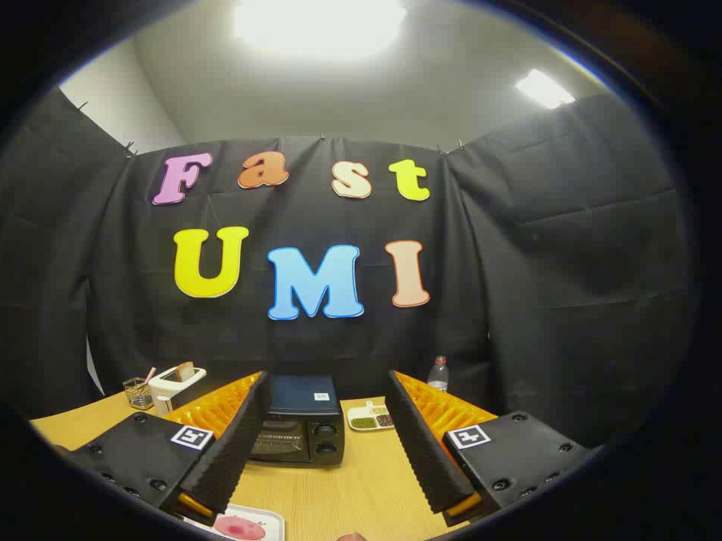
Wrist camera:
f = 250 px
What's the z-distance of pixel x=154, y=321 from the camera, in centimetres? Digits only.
68.3
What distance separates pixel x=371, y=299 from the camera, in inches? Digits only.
37.1
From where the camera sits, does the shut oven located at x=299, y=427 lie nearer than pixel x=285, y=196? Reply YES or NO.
YES
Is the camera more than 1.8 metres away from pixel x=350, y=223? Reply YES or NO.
NO
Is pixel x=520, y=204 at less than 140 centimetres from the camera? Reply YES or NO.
YES
